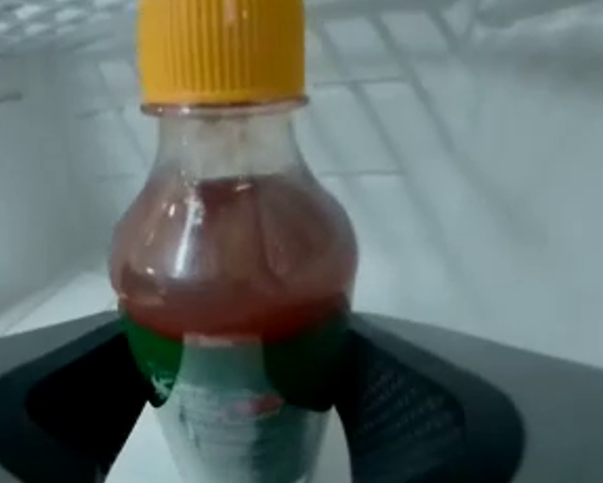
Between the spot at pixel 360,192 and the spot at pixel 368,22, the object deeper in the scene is the spot at pixel 360,192.
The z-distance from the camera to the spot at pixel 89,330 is 2.7 in.
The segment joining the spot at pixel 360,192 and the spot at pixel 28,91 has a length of 11.3 in.
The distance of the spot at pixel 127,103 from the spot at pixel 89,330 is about 8.0 in.
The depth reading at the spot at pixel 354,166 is 7.8 in.
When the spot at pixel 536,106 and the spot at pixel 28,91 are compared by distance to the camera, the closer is the spot at pixel 536,106.
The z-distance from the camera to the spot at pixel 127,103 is 8.0 in.
